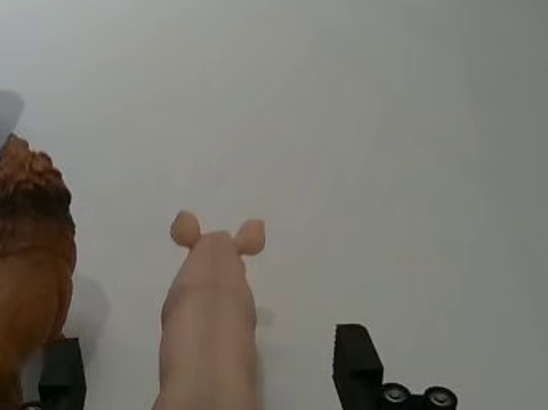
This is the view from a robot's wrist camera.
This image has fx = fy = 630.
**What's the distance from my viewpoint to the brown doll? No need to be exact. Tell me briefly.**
The depth of the brown doll is 17 centimeters.

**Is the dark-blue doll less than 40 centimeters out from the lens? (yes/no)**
No dark-blue doll in view, so I can't say.

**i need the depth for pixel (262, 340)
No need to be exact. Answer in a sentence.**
As far as I can tell, pixel (262, 340) is 23 centimeters from the camera.

